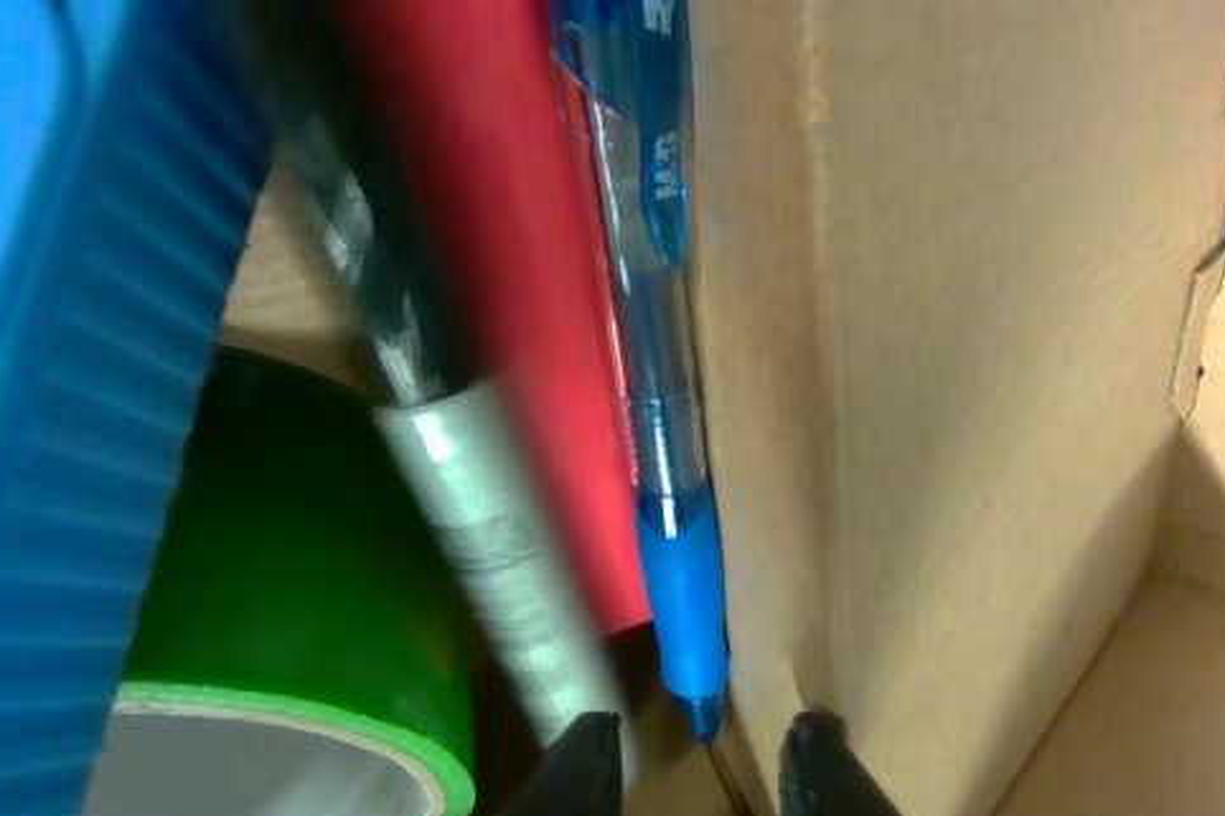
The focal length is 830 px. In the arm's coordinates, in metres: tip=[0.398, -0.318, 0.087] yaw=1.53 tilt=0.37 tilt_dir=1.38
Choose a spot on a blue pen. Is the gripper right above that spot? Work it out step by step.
Blue pen: at (618, 36)
Spot straight below the gripper: (629, 588)
Error right in the image ~ -0.002 m
Error up in the image ~ 0.073 m
Image right, in the arm's axes = (cos(yaw), sin(yaw)) = (cos(1.53), sin(1.53)) = (0.041, 0.999)
Image up, in the arm's axes = (-sin(yaw), cos(yaw)) = (-0.999, 0.041)
Move = error right * image right + error up * image up = -0.002 * (0.041, 0.999) + 0.073 * (-0.999, 0.041) = (-0.073, 0.001) m
New position = tip + move = (0.398, -0.318) + (-0.073, 0.001) = (0.325, -0.317) m
Length of the move = sqrt((-0.073)**2 + 0.001**2) = 0.073 m
Lined up (within 0.02 m)? 0.073 >= 0.02, so no
